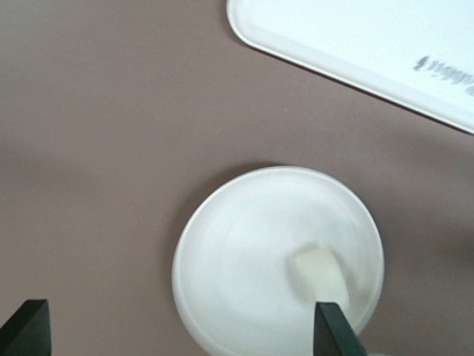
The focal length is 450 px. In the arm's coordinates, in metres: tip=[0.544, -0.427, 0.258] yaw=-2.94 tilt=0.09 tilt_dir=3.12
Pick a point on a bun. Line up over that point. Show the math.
Bun: at (318, 273)
Going straight down, the gripper lands at: (176, 195)
Offset right in the image ~ 0.125 m
Offset up in the image ~ -0.069 m
Image right, in the arm's axes = (cos(yaw), sin(yaw)) = (cos(-2.94), sin(-2.94)) = (-0.980, -0.200)
Image up, in the arm's axes = (-sin(yaw), cos(yaw)) = (0.200, -0.980)
Move = offset right * image right + offset up * image up = 0.125 * (-0.980, -0.200) + (-0.069) * (0.200, -0.980) = (-0.136, 0.043) m
Goal = tip + move = (0.544, -0.427) + (-0.136, 0.043) = (0.408, -0.384) m
Distance to move = sqrt((-0.136)**2 + 0.043**2) = 0.143 m
Lined up already (within 0.02 m)? 0.143 >= 0.02, so no
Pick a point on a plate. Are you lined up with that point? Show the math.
Plate: at (240, 268)
Going straight down, the gripper lands at: (176, 195)
Offset right in the image ~ 0.059 m
Offset up in the image ~ -0.072 m
Image right, in the arm's axes = (cos(yaw), sin(yaw)) = (cos(-2.94), sin(-2.94)) = (-0.980, -0.200)
Image up, in the arm's axes = (-sin(yaw), cos(yaw)) = (0.200, -0.980)
Move = offset right * image right + offset up * image up = 0.059 * (-0.980, -0.200) + (-0.072) * (0.200, -0.980) = (-0.072, 0.059) m
Goal = tip + move = (0.544, -0.427) + (-0.072, 0.059) = (0.472, -0.368) m
Distance to move = sqrt((-0.072)**2 + 0.059**2) = 0.093 m
Lined up (within 0.02 m)? 0.093 >= 0.02, so no
